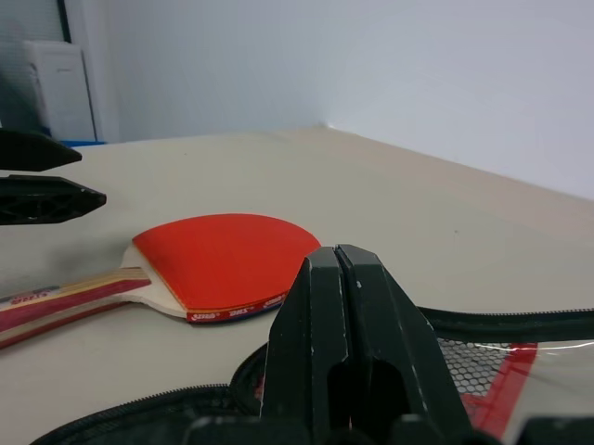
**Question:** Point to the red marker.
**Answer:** I can't see the red marker here.

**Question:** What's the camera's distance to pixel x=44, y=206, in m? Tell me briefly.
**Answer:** Maybe 0.217 m.

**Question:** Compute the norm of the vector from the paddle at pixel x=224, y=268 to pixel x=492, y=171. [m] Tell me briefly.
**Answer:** Close to 0.517 m.

